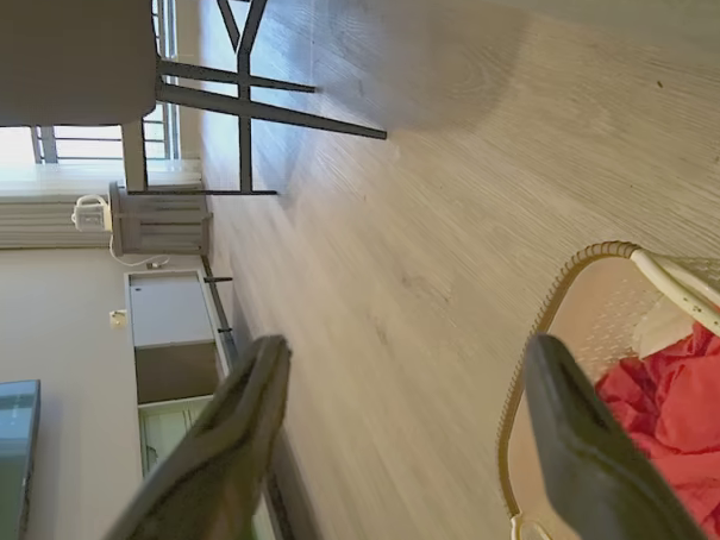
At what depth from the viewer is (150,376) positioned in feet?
8.583

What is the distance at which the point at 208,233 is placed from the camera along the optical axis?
3.726 metres

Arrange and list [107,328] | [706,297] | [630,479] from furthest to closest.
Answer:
1. [107,328]
2. [706,297]
3. [630,479]

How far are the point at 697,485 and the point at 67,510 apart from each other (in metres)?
2.453

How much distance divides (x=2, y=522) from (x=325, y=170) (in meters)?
1.690

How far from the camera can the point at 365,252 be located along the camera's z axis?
1309 mm

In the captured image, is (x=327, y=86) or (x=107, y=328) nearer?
(x=327, y=86)

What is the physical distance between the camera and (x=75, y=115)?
959mm

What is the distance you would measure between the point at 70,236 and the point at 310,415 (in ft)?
8.750

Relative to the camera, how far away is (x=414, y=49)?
1.010 m

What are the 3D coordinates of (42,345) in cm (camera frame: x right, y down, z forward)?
(-162.2, 38.5, 313.0)

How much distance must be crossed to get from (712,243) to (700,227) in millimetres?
18

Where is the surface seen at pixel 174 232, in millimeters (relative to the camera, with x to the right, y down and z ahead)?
(-1125, -233, 3674)

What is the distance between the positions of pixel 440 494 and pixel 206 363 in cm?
184.8

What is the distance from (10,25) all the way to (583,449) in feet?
3.224

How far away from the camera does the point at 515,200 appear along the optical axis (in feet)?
2.486

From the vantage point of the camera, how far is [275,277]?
2.218 m

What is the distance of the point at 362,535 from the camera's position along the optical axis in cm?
145.4

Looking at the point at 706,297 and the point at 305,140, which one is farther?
the point at 305,140

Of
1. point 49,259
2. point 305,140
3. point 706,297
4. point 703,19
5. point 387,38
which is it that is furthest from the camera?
point 49,259

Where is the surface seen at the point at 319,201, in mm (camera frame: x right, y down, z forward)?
(-108, -189, 1616)

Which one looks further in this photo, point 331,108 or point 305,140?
point 305,140

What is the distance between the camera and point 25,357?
3039mm
